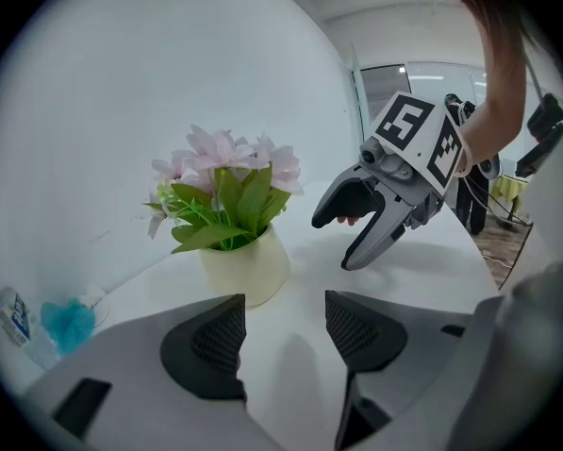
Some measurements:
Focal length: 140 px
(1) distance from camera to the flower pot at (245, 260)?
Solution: 14.0 cm.
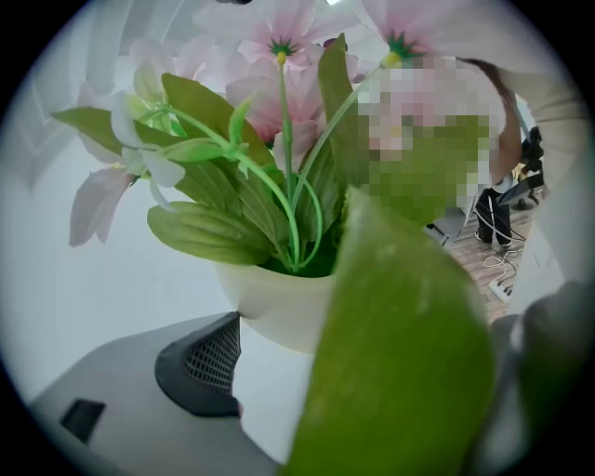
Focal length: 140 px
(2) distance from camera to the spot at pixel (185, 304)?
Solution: 22.0 cm.
